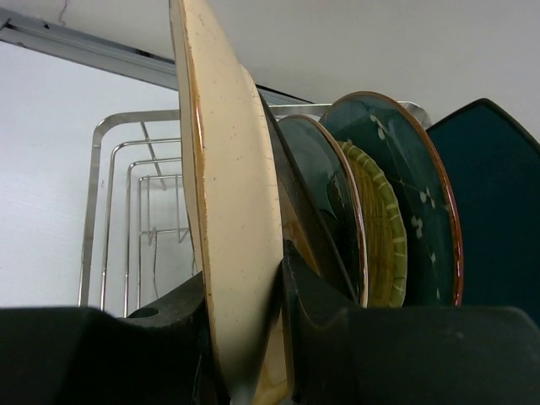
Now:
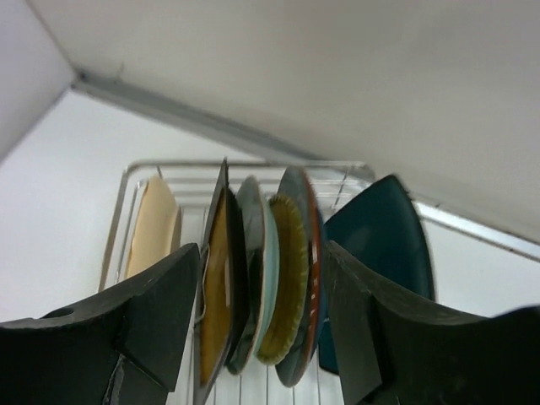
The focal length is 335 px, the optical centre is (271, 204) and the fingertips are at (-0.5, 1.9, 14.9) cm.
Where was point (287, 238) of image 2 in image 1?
[362, 191]
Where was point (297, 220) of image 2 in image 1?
[371, 170]
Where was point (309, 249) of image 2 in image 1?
[399, 204]
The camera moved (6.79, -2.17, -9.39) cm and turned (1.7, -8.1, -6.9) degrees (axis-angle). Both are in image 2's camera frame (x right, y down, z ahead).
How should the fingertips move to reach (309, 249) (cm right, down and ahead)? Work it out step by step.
In image 1: (399, 204)
Lens distortion: small
Without the rotation = (399, 204) rotated by (-1.7, 8.1, 6.9) degrees = (455, 234)
Shift in x = 455 - 309 = 146 px
Pixels from centre = 455 - 271 = 184 px
Depth = (focal length × move right - pixels from centre × move ahead) / shift = (335 × 6.79 - 184 × (-9.39)) / 146 = (2274.65 - (-1727.76)) / 146 = 4002.41 / 146 = 27.4 cm
Right of the camera = (x - centre x) × depth / focal length = (309 - 271) × 27.4 / 335 = 3.1 cm
Down from the camera = (y - centre y) × depth / focal length = (249 - 204) × 27.4 / 335 = 3.7 cm
Offset = (right, down, depth) - fingertips = (3.1, 3.7, 27.4) - (-0.5, 1.9, 14.9) = (3.6, 1.8, 12.5) cm
Between the fingers? no
